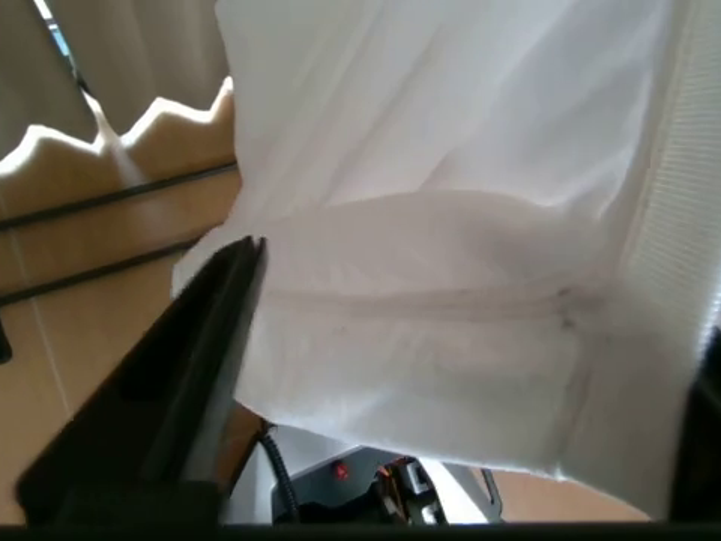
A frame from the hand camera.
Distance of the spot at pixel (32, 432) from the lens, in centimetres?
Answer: 108.1 cm
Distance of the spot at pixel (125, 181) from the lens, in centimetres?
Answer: 123.0 cm
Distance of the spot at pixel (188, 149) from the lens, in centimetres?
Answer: 128.5 cm
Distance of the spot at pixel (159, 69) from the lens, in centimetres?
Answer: 112.1 cm
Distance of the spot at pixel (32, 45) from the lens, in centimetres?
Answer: 87.0 cm
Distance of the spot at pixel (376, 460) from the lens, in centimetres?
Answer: 97.3 cm
